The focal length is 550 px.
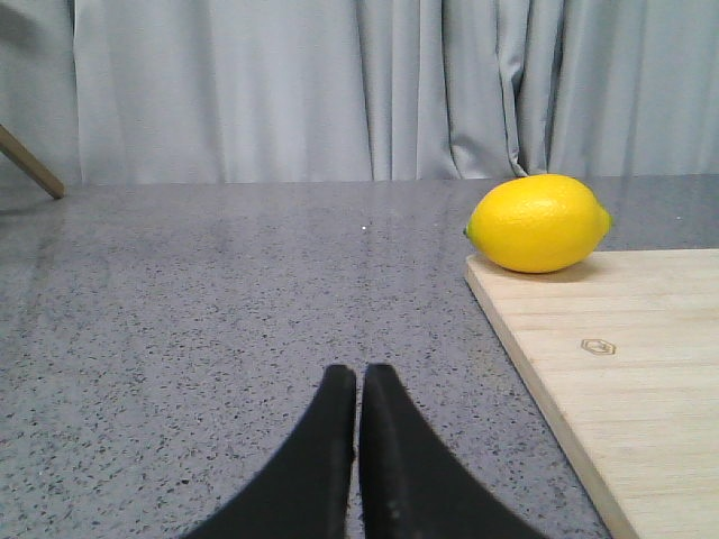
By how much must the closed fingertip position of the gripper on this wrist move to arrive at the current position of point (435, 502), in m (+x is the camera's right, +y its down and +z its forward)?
(0.010, -0.002, -0.048)

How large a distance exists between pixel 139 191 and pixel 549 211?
52.2 centimetres

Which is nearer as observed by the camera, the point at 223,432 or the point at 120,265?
the point at 223,432

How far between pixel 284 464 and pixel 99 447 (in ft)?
0.708

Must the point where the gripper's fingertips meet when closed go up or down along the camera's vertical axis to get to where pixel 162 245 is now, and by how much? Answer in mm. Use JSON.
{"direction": "up", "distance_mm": 34}

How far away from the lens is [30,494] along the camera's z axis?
0.227 metres

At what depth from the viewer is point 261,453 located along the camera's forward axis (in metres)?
0.248

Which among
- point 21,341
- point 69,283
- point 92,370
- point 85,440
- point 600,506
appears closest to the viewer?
point 600,506

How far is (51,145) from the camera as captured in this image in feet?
2.309

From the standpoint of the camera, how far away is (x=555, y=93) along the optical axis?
2.312ft

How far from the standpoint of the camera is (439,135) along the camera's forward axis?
716 millimetres

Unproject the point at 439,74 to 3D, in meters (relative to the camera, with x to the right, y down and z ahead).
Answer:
(0.099, -0.214, 0.690)

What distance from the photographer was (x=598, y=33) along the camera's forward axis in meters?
0.686

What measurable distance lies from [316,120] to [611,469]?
0.577 meters

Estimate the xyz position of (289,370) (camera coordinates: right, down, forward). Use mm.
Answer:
(-40, 69, 311)

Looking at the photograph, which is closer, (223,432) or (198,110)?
(223,432)

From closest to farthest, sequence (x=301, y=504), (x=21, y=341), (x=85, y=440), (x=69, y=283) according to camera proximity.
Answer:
(x=301, y=504)
(x=85, y=440)
(x=21, y=341)
(x=69, y=283)

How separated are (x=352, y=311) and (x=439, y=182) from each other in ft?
1.250

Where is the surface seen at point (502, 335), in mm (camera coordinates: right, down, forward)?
(84, 52, 327)

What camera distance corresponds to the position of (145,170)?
2.357ft

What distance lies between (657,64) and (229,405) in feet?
2.343

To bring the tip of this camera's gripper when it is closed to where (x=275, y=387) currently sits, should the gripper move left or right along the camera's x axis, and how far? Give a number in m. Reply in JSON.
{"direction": "left", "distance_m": 0.044}

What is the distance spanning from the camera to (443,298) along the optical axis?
1.295 feet

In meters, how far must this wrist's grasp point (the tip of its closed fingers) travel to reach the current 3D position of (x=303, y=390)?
0.183

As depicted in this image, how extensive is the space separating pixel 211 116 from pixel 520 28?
391 mm

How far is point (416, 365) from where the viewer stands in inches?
12.31

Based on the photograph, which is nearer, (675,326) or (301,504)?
(301,504)
